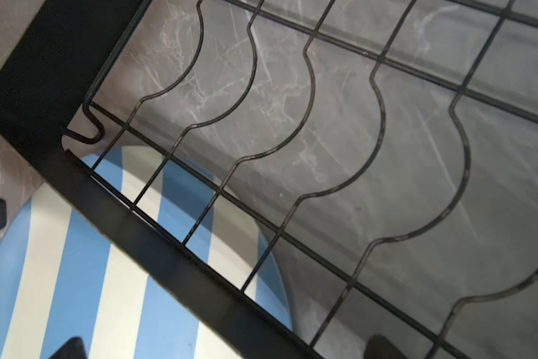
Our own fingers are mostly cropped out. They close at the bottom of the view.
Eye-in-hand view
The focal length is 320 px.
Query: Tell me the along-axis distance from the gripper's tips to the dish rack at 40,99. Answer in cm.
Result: Roughly 14.0cm ahead of the tips.
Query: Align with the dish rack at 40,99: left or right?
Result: Looks like left.
